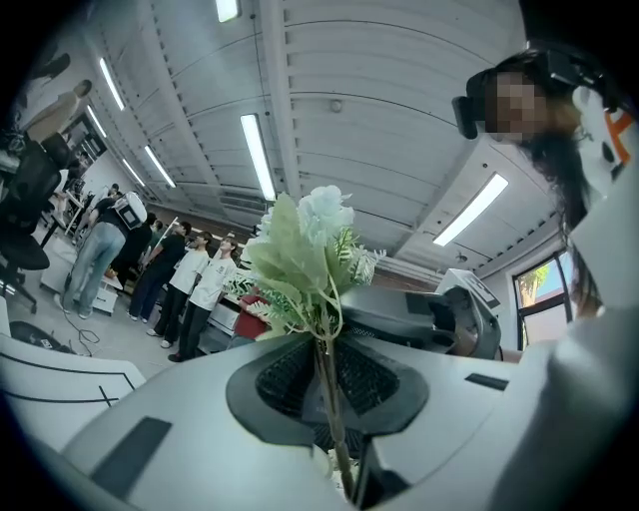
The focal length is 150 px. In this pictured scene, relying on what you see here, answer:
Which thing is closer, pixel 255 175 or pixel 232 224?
pixel 255 175

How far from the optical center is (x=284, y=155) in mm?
1629

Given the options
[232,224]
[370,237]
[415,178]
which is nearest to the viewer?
[415,178]

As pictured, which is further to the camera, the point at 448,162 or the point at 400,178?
the point at 400,178

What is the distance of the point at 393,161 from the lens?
1.44 meters

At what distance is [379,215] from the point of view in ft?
7.32

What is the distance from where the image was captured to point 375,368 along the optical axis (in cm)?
7.5

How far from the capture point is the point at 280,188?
240.2 cm

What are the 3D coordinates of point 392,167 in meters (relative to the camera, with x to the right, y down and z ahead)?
(0.823, -1.047, 1.505)

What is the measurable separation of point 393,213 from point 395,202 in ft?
0.69

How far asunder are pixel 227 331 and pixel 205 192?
10.941ft

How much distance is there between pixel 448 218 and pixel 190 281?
11.931 ft

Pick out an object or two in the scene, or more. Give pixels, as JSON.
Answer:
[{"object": "bloom", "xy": [325, 211]}]

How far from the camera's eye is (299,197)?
7.692ft

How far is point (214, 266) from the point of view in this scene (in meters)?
1.67

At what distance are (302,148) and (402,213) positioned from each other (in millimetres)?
1662

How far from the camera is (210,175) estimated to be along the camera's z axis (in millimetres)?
2436

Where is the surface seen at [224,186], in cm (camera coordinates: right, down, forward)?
(-203.9, -148.8, 266.0)
